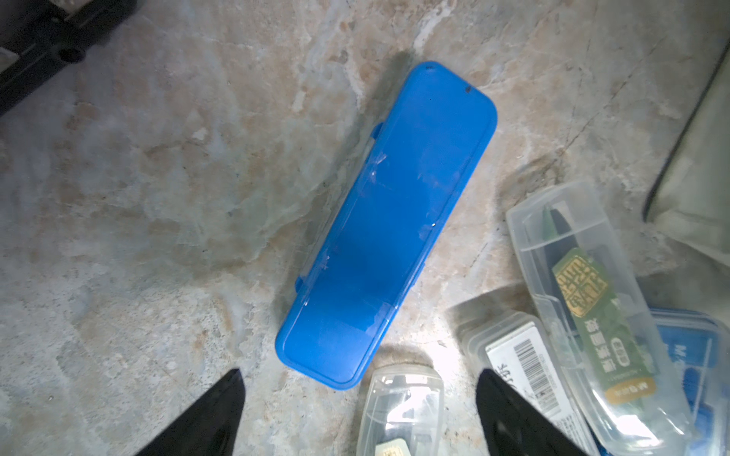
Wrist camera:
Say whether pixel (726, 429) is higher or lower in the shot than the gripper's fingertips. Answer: Lower
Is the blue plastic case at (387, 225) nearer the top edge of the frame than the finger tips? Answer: Yes
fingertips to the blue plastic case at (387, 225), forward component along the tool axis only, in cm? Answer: 6.1 centimetres
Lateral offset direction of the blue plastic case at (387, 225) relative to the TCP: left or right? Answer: Right
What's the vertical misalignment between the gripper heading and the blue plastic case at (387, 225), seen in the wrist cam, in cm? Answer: Up by 3.0 centimetres
